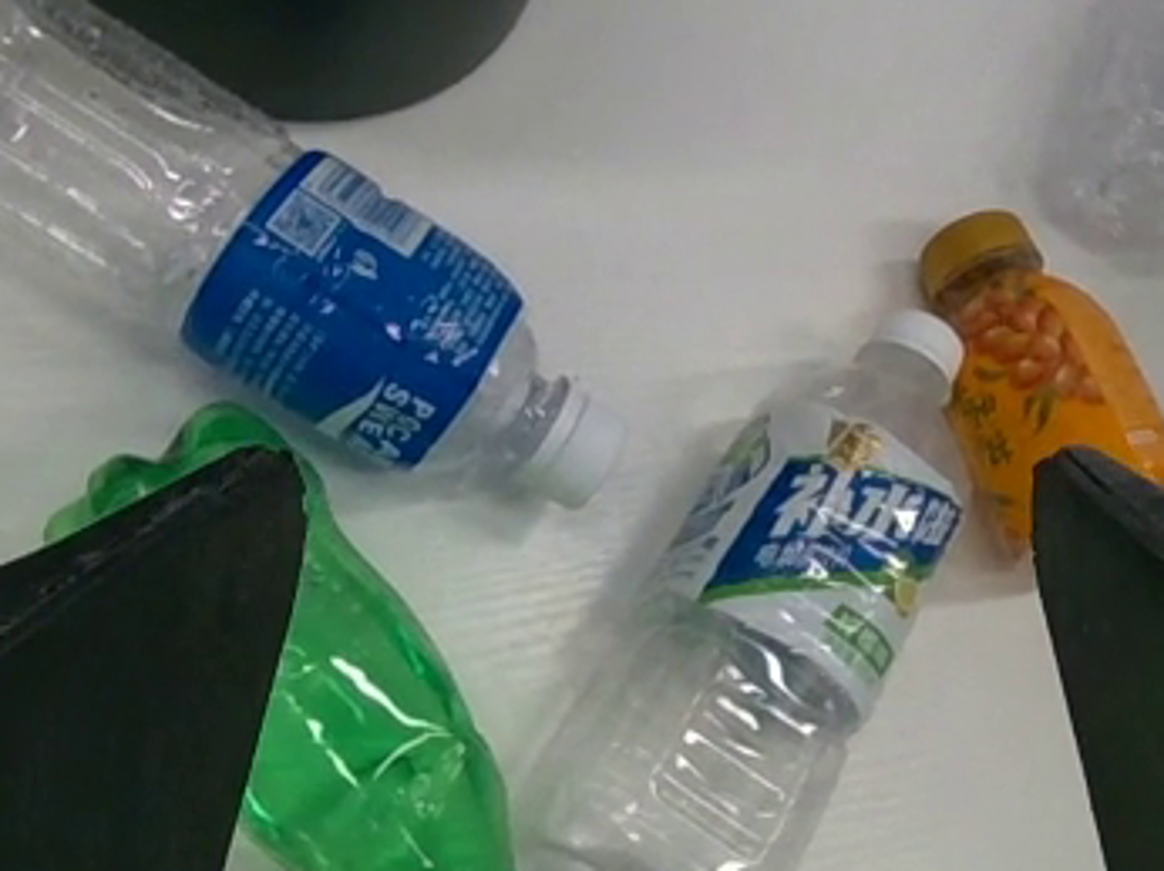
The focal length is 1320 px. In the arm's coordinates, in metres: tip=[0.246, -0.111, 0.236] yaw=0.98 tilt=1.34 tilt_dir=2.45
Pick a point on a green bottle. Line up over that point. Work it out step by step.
Green bottle: at (378, 798)
Spot straight below the gripper: (383, 694)
Error right in the picture ~ 0.001 m
Error up in the picture ~ -0.023 m
Picture right, in the arm's axes = (cos(yaw), sin(yaw)) = (cos(0.98), sin(0.98)) = (0.557, 0.830)
Picture up, in the arm's axes = (-sin(yaw), cos(yaw)) = (-0.830, 0.557)
Move = error right * picture right + error up * picture up = 0.001 * (0.557, 0.830) + (-0.023) * (-0.830, 0.557) = (0.020, -0.012) m
Target = tip + move = (0.246, -0.111) + (0.020, -0.012) = (0.266, -0.123) m
Distance to move = sqrt(0.020**2 + (-0.012)**2) = 0.023 m
Lined up before moving (within 0.02 m)? 0.023 >= 0.02, so no
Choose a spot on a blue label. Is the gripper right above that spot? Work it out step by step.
Blue label: at (341, 304)
Spot straight below the gripper: (383, 694)
Error right in the picture ~ -0.021 m
Error up in the picture ~ 0.091 m
Picture right, in the arm's axes = (cos(yaw), sin(yaw)) = (cos(0.98), sin(0.98)) = (0.557, 0.830)
Picture up, in the arm's axes = (-sin(yaw), cos(yaw)) = (-0.830, 0.557)
Move = error right * picture right + error up * picture up = -0.021 * (0.557, 0.830) + 0.091 * (-0.830, 0.557) = (-0.087, 0.033) m
Target = tip + move = (0.246, -0.111) + (-0.087, 0.033) = (0.159, -0.078) m
Distance to move = sqrt((-0.087)**2 + 0.033**2) = 0.093 m
Lined up (within 0.02 m)? 0.093 >= 0.02, so no
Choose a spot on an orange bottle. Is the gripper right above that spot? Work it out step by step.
Orange bottle: at (1051, 385)
Spot straight below the gripper: (383, 694)
Error right in the picture ~ 0.195 m
Error up in the picture ~ 0.103 m
Picture right, in the arm's axes = (cos(yaw), sin(yaw)) = (cos(0.98), sin(0.98)) = (0.557, 0.830)
Picture up, in the arm's axes = (-sin(yaw), cos(yaw)) = (-0.830, 0.557)
Move = error right * picture right + error up * picture up = 0.195 * (0.557, 0.830) + 0.103 * (-0.830, 0.557) = (0.023, 0.219) m
Target = tip + move = (0.246, -0.111) + (0.023, 0.219) = (0.269, 0.108) m
Distance to move = sqrt(0.023**2 + 0.219**2) = 0.220 m
Lined up (within 0.02 m)? 0.220 >= 0.02, so no
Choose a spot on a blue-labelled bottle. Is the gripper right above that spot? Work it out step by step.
Blue-labelled bottle: at (25, 109)
Spot straight below the gripper: (383, 694)
Error right in the picture ~ -0.100 m
Error up in the picture ~ 0.131 m
Picture right, in the arm's axes = (cos(yaw), sin(yaw)) = (cos(0.98), sin(0.98)) = (0.557, 0.830)
Picture up, in the arm's axes = (-sin(yaw), cos(yaw)) = (-0.830, 0.557)
Move = error right * picture right + error up * picture up = -0.100 * (0.557, 0.830) + 0.131 * (-0.830, 0.557) = (-0.164, -0.010) m
Target = tip + move = (0.246, -0.111) + (-0.164, -0.010) = (0.082, -0.121) m
Distance to move = sqrt((-0.164)**2 + (-0.010)**2) = 0.164 m
Lined up (within 0.02 m)? 0.164 >= 0.02, so no
